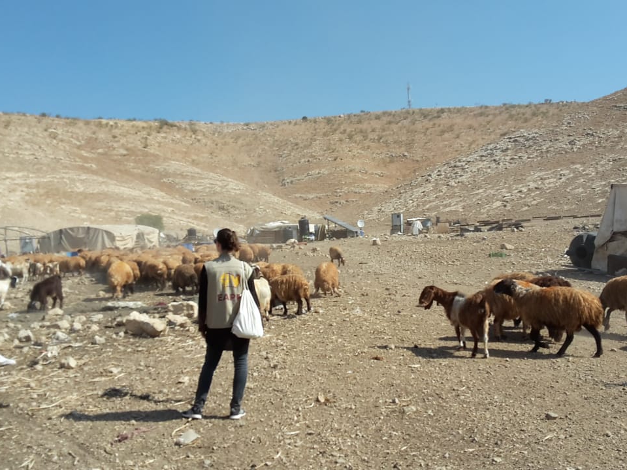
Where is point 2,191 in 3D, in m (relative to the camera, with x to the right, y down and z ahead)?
(-22.31, -3.12, 39.21)

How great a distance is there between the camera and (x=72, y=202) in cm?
3946

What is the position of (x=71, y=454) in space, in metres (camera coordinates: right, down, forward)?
(-2.25, 2.04, 5.06)

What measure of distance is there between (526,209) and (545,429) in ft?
100

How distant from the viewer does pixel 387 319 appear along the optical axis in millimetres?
9896

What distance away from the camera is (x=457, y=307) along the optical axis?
777 centimetres

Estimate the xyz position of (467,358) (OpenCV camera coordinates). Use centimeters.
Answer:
(213, 169, 734)

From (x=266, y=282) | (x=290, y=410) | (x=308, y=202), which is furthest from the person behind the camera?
(x=308, y=202)

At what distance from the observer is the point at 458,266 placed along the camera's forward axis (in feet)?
57.1

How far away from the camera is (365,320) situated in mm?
9845

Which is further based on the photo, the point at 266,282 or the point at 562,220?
the point at 562,220

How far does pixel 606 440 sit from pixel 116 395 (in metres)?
5.28

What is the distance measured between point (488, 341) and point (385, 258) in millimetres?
12340

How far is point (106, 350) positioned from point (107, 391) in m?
2.25

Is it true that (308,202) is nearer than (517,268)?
No

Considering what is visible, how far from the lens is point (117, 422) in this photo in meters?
5.70

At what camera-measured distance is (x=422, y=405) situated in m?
5.68

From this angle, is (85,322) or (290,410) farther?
(85,322)

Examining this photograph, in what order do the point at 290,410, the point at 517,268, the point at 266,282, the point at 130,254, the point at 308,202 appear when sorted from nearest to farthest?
the point at 290,410 → the point at 266,282 → the point at 517,268 → the point at 130,254 → the point at 308,202

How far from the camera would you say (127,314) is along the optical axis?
40.3ft

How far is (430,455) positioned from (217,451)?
1.91 m

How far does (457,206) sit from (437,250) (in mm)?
18653

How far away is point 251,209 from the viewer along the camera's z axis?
145 feet
